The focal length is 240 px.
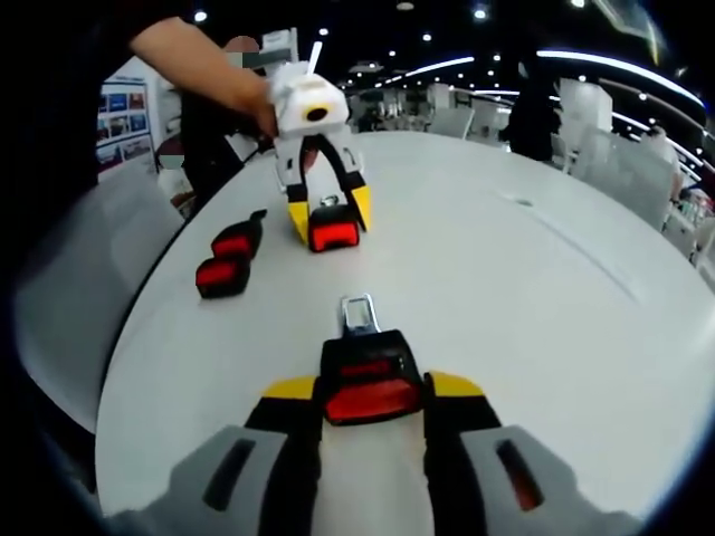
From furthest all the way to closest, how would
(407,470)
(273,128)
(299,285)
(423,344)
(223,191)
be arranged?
(223,191) > (273,128) > (299,285) > (423,344) > (407,470)

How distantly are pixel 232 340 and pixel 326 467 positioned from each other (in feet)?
0.385

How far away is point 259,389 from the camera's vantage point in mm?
125

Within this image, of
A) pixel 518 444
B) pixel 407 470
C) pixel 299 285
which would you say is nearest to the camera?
pixel 518 444

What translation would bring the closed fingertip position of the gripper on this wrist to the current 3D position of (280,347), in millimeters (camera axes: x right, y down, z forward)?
(-63, -10, 25)

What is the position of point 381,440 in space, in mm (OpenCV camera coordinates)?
(8, 87, 99)

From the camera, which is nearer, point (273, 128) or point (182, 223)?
point (273, 128)

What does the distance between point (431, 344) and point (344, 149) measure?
0.224 m

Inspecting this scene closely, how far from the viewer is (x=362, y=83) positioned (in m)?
5.018

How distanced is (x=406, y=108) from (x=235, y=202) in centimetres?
658.1

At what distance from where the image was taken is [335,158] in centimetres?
24.8

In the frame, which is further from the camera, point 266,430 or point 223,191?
point 223,191

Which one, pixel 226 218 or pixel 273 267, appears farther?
pixel 226 218

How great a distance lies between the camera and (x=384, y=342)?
0.117 m

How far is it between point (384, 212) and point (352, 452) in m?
0.278

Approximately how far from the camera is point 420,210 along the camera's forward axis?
310 millimetres

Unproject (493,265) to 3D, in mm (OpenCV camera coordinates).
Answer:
(123, -8, 204)

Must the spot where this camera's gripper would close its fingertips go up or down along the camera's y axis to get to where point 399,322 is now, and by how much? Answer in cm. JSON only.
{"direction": "up", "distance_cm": 2.7}

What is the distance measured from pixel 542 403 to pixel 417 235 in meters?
0.207

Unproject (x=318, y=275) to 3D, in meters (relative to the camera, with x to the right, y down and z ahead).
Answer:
(-0.043, 0.002, 0.212)

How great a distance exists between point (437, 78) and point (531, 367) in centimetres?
702.9

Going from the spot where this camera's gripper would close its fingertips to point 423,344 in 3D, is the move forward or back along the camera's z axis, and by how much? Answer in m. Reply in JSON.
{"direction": "forward", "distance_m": 0.021}

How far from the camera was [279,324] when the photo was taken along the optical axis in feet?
0.552

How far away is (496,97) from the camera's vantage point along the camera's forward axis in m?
4.120

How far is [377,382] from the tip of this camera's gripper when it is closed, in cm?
3.0

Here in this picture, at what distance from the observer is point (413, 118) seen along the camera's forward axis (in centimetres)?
505.9

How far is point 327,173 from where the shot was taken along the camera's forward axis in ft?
1.701
